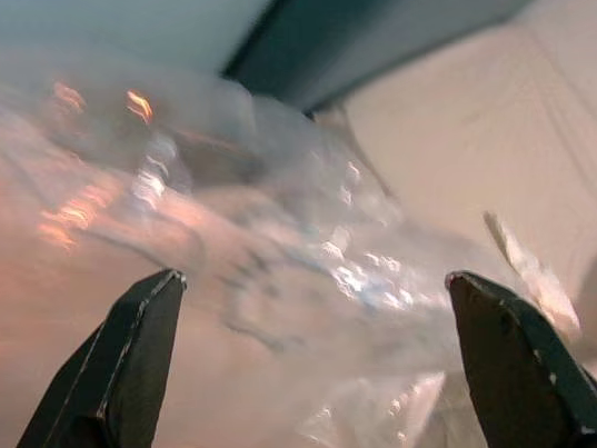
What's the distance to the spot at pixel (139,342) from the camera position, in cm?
8.0 centimeters.

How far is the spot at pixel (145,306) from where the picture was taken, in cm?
8.5 centimeters.

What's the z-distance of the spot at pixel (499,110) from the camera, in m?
0.787 meters.

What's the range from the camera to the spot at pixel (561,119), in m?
0.823 meters.

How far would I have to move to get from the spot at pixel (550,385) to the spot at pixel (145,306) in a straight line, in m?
0.071 meters.

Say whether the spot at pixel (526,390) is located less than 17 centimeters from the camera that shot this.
Yep.

